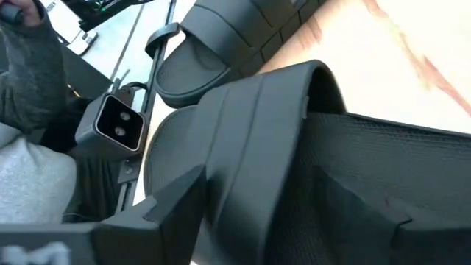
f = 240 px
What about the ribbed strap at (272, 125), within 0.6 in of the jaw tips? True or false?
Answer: false
